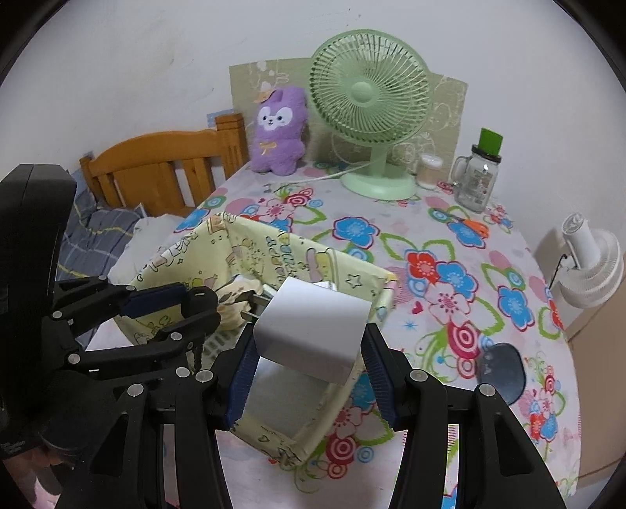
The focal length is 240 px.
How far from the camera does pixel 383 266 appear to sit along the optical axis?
320mm

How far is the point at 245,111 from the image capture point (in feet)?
1.75

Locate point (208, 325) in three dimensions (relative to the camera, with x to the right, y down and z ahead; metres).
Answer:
(-0.070, 0.039, 0.151)

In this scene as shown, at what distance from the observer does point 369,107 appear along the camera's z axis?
1.001 ft

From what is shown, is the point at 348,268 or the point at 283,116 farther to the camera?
the point at 283,116

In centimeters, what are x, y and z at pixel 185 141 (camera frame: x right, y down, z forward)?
(-37.8, -38.1, 58.0)

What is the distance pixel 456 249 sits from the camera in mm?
348

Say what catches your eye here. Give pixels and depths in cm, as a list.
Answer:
- floral tablecloth [450, 242]: 36.0 cm
- white charger [311, 329]: 10.0 cm

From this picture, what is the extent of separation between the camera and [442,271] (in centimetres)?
31.3

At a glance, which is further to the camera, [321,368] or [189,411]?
[321,368]

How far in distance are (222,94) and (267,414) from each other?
0.71 m

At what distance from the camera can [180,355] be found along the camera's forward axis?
0.356 ft

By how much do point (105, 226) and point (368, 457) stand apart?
3.427 ft

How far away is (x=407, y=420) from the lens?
0.06m

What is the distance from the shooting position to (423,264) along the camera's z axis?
32.5cm

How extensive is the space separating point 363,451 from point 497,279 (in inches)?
12.51

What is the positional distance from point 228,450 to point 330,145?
63.8cm

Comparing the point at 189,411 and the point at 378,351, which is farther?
the point at 378,351
